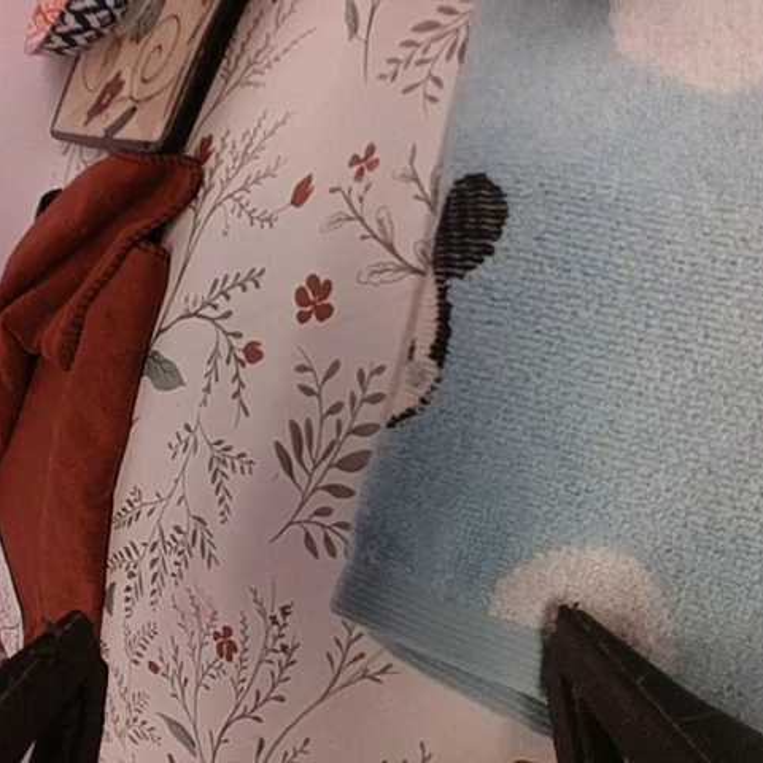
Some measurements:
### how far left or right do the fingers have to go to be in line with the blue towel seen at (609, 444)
From here, 54 millimetres to the right.

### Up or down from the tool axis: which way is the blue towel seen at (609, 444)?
It's up in the gripper's frame.

